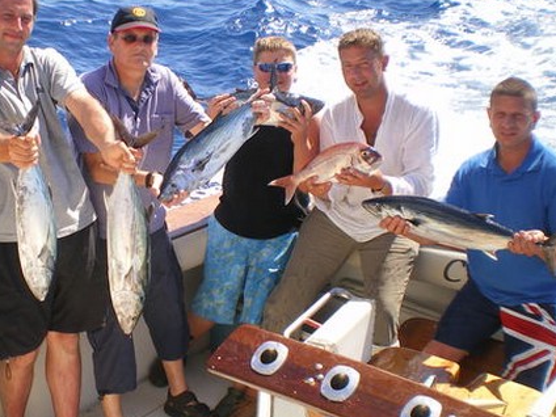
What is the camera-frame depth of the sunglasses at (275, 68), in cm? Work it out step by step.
Edges: (257, 67), (293, 65)
Actual size across the line of sight ≈ 12.9 cm
Size in pixels = sqrt((293 - 257)^2 + (67 - 65)^2) = 36 px
Focal length ≈ 860 px
Distance from the camera = focal length * actual size / size in pixels = 860 * 12.9 / 36 = 308.2 cm
